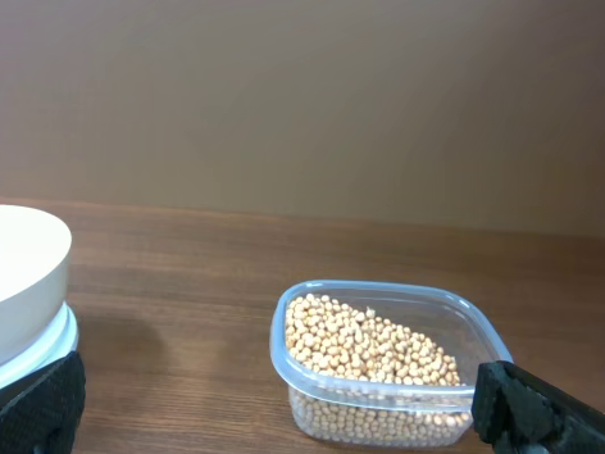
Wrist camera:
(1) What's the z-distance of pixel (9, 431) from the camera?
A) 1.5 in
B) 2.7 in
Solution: B
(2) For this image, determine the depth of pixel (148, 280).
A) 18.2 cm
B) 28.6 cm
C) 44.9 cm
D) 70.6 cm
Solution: C
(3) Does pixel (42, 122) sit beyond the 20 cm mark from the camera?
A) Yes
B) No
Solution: A
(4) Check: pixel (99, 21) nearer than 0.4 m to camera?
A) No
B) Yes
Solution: A
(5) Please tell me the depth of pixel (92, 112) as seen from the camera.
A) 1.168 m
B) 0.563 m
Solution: B
